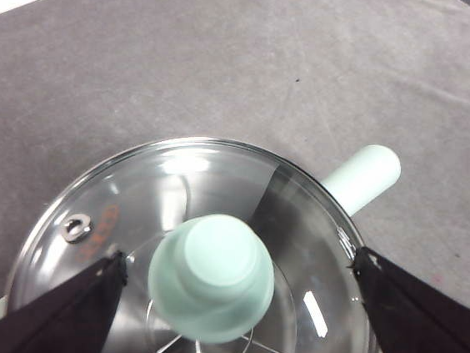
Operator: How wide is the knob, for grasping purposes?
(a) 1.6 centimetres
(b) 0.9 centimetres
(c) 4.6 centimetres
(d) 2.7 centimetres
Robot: c
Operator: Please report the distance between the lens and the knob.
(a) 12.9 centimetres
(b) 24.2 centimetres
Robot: a
